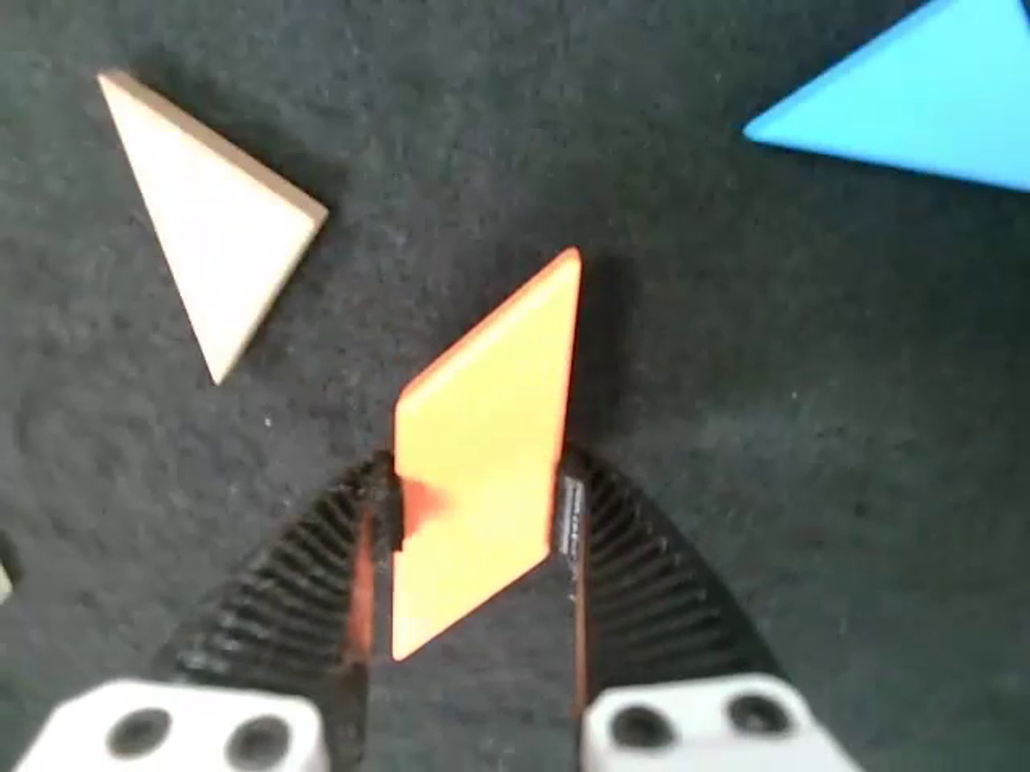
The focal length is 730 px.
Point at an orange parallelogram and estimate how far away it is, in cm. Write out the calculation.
Location: (491, 418)
Edge pixels: (395, 444), (558, 462)
Size in the image = √((558 - 395)² + (462 - 444)²) = 164 px
Real size ≈ 2.8 cm
Depth = focal length × real size / size in the image = 730 × 2.8 / 164 = 12.5 cm
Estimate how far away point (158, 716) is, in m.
0.076
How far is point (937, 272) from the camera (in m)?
0.120
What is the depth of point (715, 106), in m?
0.109
